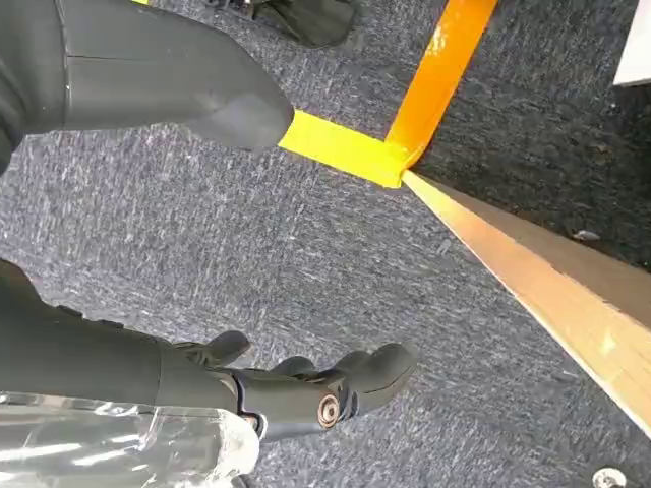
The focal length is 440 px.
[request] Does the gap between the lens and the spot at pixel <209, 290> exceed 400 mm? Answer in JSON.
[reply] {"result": true}
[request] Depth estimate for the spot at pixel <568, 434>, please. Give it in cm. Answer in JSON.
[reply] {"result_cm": 69.0}
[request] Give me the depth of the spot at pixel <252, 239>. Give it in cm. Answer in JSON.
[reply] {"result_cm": 66.4}
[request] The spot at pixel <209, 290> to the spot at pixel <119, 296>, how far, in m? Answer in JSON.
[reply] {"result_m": 0.158}
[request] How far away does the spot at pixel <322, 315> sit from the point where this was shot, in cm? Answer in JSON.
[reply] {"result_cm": 68.3}
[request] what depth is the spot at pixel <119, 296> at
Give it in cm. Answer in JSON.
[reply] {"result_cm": 70.9}
